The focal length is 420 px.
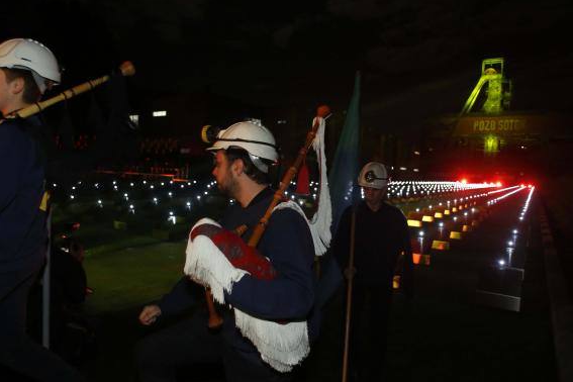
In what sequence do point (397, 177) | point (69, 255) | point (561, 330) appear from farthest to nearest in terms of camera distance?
1. point (397, 177)
2. point (561, 330)
3. point (69, 255)

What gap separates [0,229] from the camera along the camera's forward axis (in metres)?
2.12

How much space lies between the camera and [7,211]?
7.00 ft

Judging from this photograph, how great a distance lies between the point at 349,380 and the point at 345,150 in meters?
2.22

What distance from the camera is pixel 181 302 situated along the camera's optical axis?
2.68 m

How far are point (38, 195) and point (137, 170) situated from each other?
23.1 metres

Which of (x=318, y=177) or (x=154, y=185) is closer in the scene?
(x=318, y=177)

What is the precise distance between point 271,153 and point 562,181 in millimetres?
80995

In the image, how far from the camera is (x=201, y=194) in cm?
1489

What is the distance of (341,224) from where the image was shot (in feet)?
14.0

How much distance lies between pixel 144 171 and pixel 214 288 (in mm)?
23901

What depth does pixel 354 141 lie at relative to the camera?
14.3ft

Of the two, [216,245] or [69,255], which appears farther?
[69,255]

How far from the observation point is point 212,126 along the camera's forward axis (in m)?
2.55

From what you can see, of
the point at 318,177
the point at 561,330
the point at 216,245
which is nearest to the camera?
the point at 216,245

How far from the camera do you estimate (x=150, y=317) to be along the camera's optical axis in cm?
253

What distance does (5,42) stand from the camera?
7.42 feet

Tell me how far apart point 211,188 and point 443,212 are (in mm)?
8270

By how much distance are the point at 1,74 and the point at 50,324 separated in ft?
7.86

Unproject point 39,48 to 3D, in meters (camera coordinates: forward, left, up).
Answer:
(2.31, 1.41, 0.82)

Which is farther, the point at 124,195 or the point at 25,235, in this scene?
the point at 124,195

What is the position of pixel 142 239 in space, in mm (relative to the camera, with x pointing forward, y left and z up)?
(10091, 3501, -1173)

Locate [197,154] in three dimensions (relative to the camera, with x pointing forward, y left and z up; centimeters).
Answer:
(4224, 904, 373)
